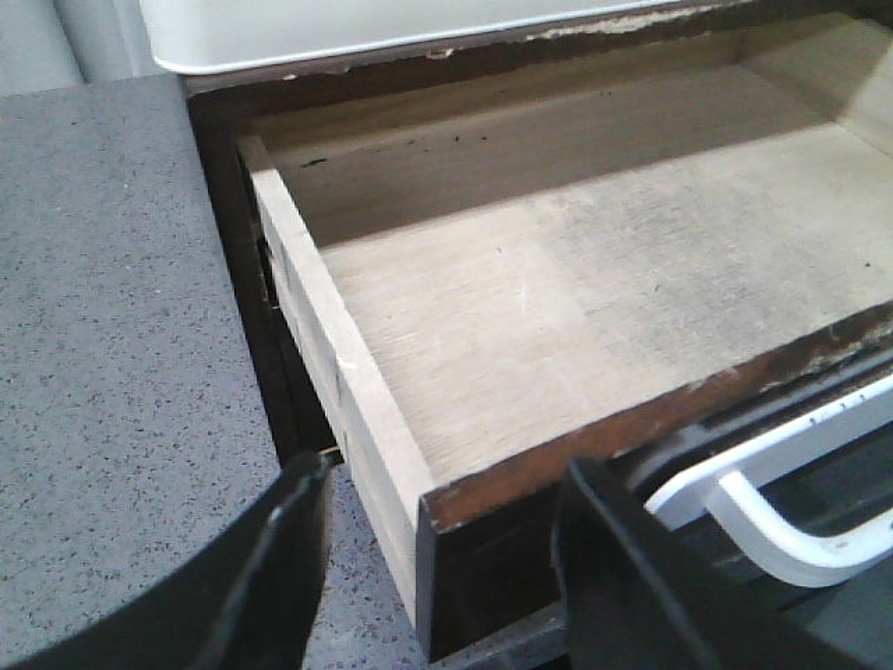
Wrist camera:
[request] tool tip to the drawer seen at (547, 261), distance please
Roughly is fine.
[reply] 20 centimetres
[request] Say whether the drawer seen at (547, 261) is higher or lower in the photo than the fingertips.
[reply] higher
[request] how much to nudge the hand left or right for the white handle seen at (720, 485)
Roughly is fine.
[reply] 6 centimetres right
